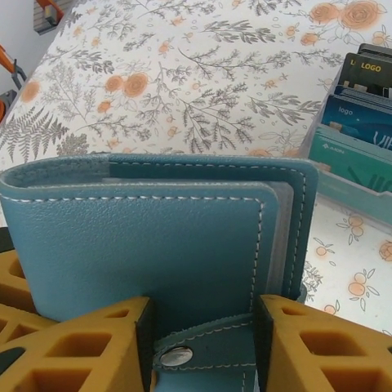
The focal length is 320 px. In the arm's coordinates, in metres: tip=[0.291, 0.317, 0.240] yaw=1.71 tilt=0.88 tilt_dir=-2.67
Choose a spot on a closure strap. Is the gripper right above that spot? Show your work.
Closure strap: pixel (210, 341)
Where the gripper would land: (205, 312)
Gap right in the picture ~ 0.001 m
Gap up in the picture ~ -0.008 m
Picture right, in the arm's axes = (cos(yaw), sin(yaw)) = (cos(1.71), sin(1.71)) = (-0.139, 0.990)
Picture up, in the arm's axes = (-sin(yaw), cos(yaw)) = (-0.990, -0.139)
Move = gap right * picture right + gap up * picture up = 0.001 * (-0.139, 0.990) + (-0.008) * (-0.990, -0.139) = (0.008, 0.002) m
Target = tip + move = (0.291, 0.317) + (0.008, 0.002) = (0.299, 0.319) m
Distance to move = sqrt(0.008**2 + 0.002**2) = 0.008 m
Lined up (within 0.02 m)? 0.008 < 0.02, so yes
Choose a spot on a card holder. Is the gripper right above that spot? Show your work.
Card holder: pixel (146, 246)
Where the gripper would land: (205, 312)
Gap right in the picture ~ -0.005 m
Gap up in the picture ~ 0.015 m
Picture right, in the arm's axes = (cos(yaw), sin(yaw)) = (cos(1.71), sin(1.71)) = (-0.139, 0.990)
Picture up, in the arm's axes = (-sin(yaw), cos(yaw)) = (-0.990, -0.139)
Move = gap right * picture right + gap up * picture up = -0.005 * (-0.139, 0.990) + 0.015 * (-0.990, -0.139) = (-0.014, -0.007) m
Target = tip + move = (0.291, 0.317) + (-0.014, -0.007) = (0.277, 0.310) m
Distance to move = sqrt((-0.014)**2 + (-0.007)**2) = 0.016 m
Lined up (within 0.02 m)? 0.016 < 0.02, so yes
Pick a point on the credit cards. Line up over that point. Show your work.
Credit cards: pixel (386, 135)
Where the gripper would land: (205, 312)
Gap right in the picture ~ 0.092 m
Gap up in the picture ~ 0.137 m
Picture right, in the arm's axes = (cos(yaw), sin(yaw)) = (cos(1.71), sin(1.71)) = (-0.139, 0.990)
Picture up, in the arm's axes = (-sin(yaw), cos(yaw)) = (-0.990, -0.139)
Move = gap right * picture right + gap up * picture up = 0.092 * (-0.139, 0.990) + 0.137 * (-0.990, -0.139) = (-0.148, 0.072) m
Target = tip + move = (0.291, 0.317) + (-0.148, 0.072) = (0.143, 0.389) m
Distance to move = sqrt((-0.148)**2 + 0.072**2) = 0.165 m
Already lined up (within 0.02 m)? 0.165 >= 0.02, so no
